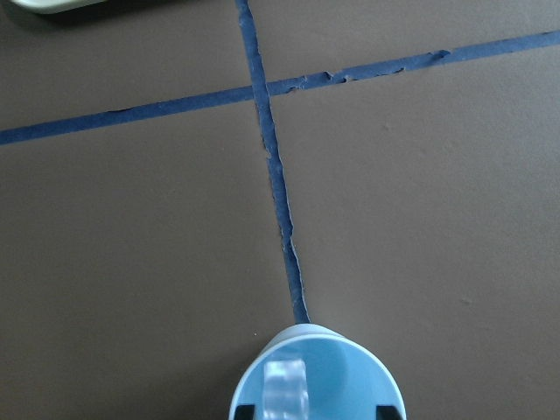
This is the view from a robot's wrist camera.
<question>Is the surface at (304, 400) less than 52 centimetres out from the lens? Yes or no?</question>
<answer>Yes</answer>
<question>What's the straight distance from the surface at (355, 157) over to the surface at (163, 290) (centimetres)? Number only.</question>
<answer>15.5</answer>
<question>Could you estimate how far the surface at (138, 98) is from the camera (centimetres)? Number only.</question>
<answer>27.7</answer>
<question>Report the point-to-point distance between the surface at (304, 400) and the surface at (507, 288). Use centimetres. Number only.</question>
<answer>15.0</answer>
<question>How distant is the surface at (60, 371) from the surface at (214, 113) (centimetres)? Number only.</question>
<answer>19.6</answer>
